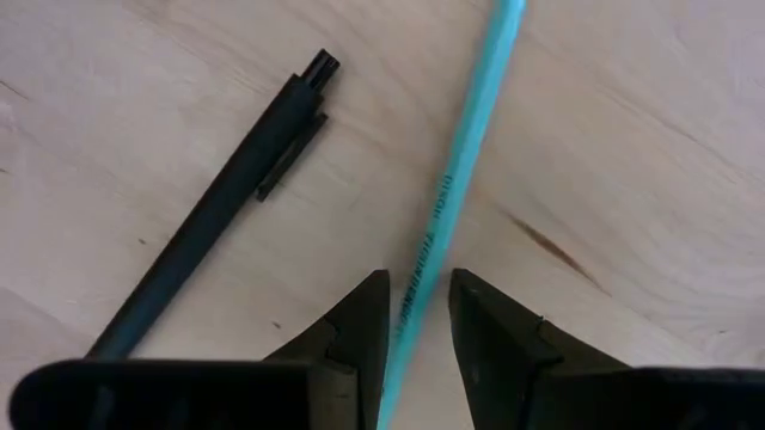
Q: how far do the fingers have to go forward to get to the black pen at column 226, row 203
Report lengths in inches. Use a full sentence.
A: Moving straight along its axis, the tool tip reaches the level of the black pen at column 226, row 203 after 0.3 in.
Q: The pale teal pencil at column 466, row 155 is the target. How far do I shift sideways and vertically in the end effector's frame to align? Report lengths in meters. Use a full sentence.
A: In the end effector's frame, pointing the fingers straight at the pale teal pencil at column 466, row 155 calls for a shift of 0.012 m to the right and 0.036 m up.
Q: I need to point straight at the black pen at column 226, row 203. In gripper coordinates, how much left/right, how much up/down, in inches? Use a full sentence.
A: The sideways and vertical offset from the gripper's axis to the black pen at column 226, row 203 is 2.2 in to the left and 0.9 in up.
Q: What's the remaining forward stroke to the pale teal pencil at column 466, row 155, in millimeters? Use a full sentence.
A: For the fingertips to be even with the pale teal pencil at column 466, row 155, the arm must advance 8 mm.
